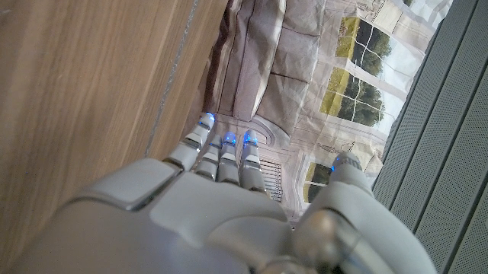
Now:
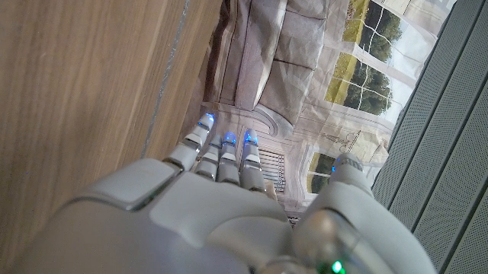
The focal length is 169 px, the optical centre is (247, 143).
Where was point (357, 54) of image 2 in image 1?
[350, 69]
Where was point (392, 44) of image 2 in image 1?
[383, 59]
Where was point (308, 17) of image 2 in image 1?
[303, 33]
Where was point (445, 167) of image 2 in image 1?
[440, 177]
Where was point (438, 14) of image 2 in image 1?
[425, 32]
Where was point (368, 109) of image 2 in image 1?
[361, 120]
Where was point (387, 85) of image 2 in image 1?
[379, 98]
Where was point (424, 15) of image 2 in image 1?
[412, 33]
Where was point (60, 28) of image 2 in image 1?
[76, 53]
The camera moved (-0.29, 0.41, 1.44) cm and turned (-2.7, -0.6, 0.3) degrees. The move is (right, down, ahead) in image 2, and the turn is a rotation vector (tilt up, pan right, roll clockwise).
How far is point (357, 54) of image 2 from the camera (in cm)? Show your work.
Match in image 1: (350, 69)
Lens distortion: small, but non-square pixels can throw off triangulation
Depth ≈ 57.3 cm
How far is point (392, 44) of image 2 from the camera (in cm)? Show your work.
Match in image 1: (383, 59)
Lens distortion: small, but non-square pixels can throw off triangulation
Depth ≈ 63.1 cm
